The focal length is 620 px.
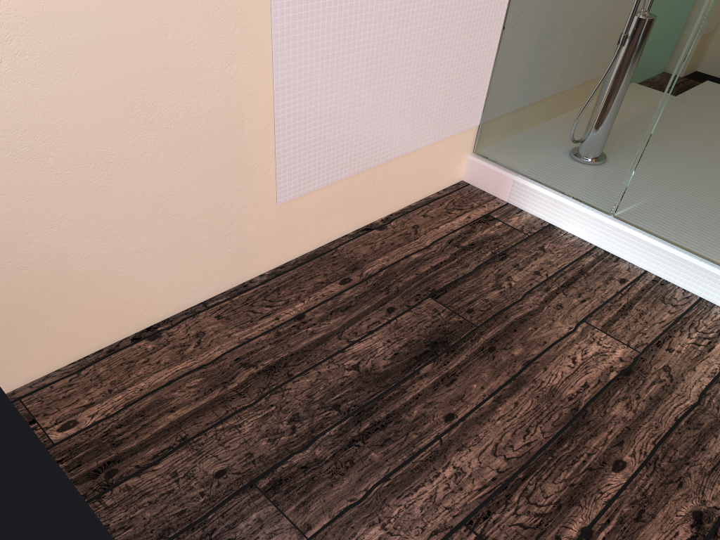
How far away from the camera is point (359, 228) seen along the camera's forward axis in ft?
7.98

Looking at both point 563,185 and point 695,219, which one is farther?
point 563,185

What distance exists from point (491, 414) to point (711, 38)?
1.30 metres

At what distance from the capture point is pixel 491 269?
2.28 m

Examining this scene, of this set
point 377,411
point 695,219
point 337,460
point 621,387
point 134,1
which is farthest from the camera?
point 695,219

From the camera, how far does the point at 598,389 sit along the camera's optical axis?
1858 mm

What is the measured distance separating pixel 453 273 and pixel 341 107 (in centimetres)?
70

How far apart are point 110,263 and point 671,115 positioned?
181 cm

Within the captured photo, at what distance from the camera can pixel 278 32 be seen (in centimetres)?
166

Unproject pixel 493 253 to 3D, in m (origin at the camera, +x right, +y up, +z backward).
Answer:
(0.51, 0.16, -2.36)

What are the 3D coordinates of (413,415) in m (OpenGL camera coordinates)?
(0.15, -0.34, -1.74)

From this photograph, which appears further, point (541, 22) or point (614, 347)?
point (541, 22)

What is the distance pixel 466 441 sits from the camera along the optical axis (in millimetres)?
1688

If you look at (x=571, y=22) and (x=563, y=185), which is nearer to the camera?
(x=571, y=22)

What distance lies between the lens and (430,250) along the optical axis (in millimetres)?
2348

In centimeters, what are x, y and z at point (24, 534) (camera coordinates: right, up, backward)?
(-31, -22, -58)

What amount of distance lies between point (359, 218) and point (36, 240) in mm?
1197

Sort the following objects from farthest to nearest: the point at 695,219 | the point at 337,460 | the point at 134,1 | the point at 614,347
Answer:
the point at 695,219, the point at 614,347, the point at 337,460, the point at 134,1

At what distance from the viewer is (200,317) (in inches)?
78.2

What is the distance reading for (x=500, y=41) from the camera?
2377mm

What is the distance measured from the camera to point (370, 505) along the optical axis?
60.3 inches

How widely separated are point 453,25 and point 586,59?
0.48m

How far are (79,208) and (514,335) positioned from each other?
133 cm
